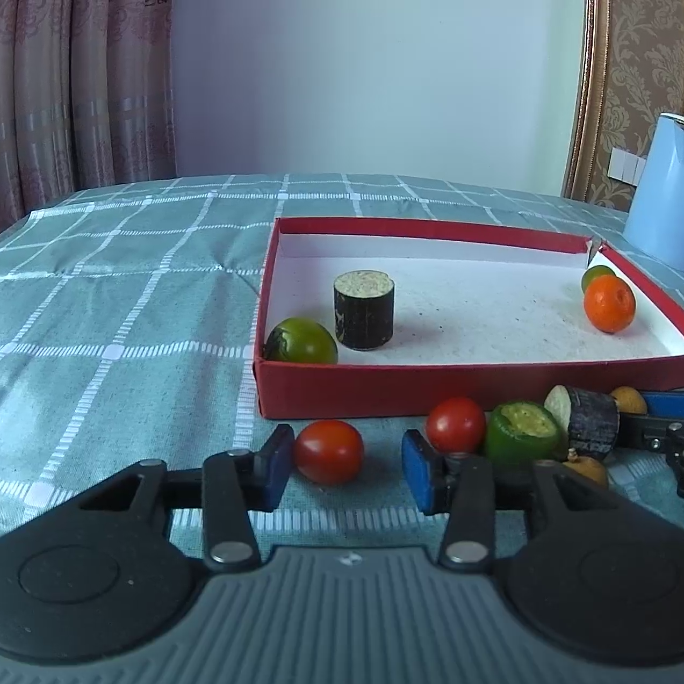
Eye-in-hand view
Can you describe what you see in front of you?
Your open gripper is over a table with a cloth on it, with a shallow box and several pieces of fruit and vegetables in and around it.

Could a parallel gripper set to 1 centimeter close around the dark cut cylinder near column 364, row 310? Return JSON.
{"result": false}

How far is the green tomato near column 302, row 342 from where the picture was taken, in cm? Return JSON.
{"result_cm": 18.1}

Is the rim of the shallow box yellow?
No, the rim is red.

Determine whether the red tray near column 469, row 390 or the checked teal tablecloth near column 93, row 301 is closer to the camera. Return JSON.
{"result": "red tray"}

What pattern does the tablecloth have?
It has a checked pattern of pale lines.

